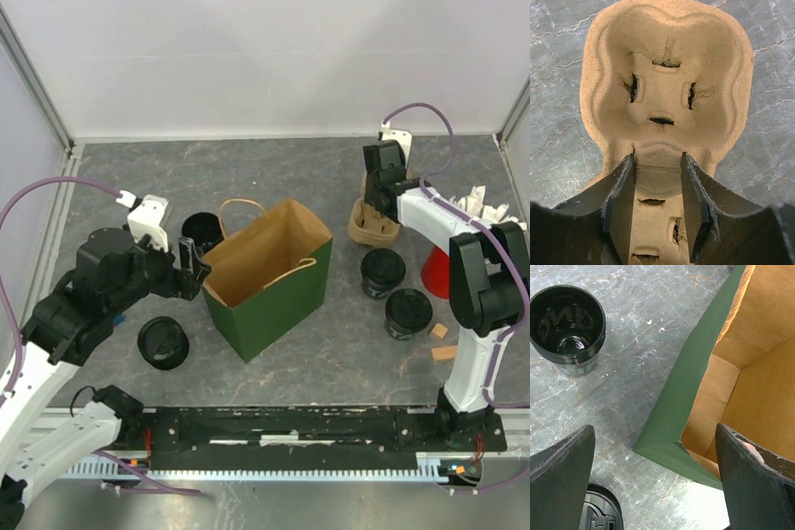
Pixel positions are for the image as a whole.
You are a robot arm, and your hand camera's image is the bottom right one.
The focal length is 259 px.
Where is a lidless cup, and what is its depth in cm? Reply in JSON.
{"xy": [564, 328], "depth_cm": 36.4}
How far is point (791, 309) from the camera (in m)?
0.277
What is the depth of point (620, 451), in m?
0.386
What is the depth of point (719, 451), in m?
0.136
